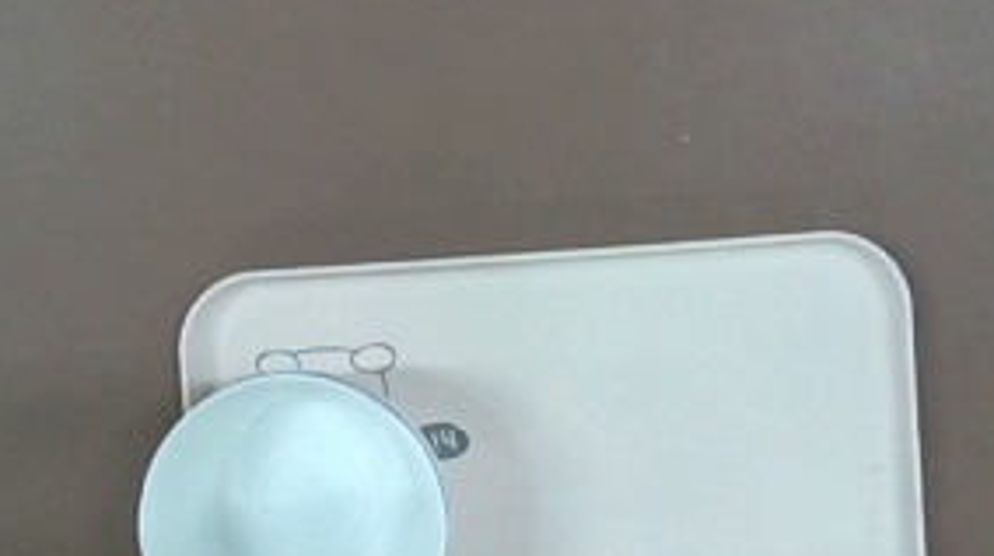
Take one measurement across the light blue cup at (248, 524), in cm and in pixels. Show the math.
Real size: about 11.8 cm
Endpoints: (141, 524), (446, 524)
Apparent size = 446 - 141 = 305 px
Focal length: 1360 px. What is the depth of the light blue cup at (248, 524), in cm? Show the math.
Distance = focal length * real size / apparent size = 1360 * 11.8 / 305 = 52.6 cm
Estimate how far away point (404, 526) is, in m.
0.553
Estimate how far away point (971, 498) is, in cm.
57.5
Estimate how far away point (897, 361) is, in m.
0.570
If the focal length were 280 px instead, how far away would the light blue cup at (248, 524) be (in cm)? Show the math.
Distance = focal length * real size / apparent size = 280 * 11.8 / 305 = 10.8 cm
